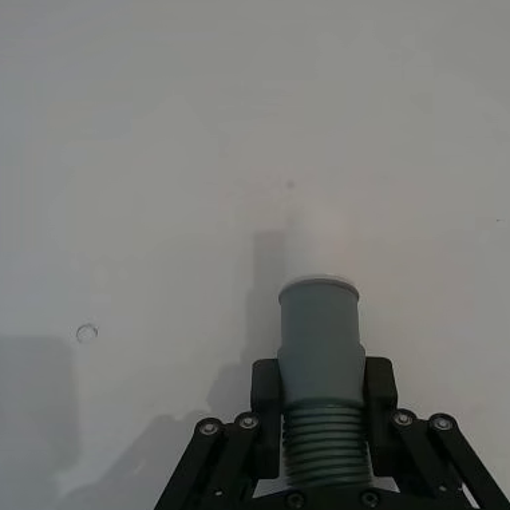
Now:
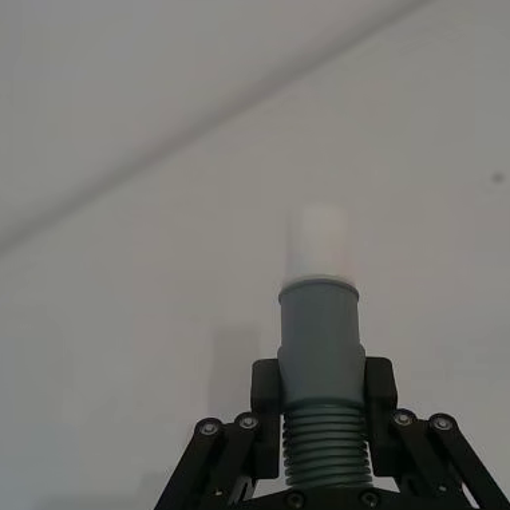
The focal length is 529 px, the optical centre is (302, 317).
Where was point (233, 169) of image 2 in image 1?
out of view
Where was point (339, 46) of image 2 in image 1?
out of view
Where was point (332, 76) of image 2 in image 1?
out of view
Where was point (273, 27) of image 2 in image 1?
out of view
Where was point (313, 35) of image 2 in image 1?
out of view
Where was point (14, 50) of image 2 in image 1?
out of view
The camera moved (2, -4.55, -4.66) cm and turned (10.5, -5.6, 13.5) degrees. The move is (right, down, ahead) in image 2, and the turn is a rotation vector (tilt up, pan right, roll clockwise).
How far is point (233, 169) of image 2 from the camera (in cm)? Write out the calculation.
Match in image 1: out of view, so can't triangulate
Depth: about 32.5 cm
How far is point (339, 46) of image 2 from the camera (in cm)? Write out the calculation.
Match in image 1: out of view, so can't triangulate
Depth: about 36.7 cm
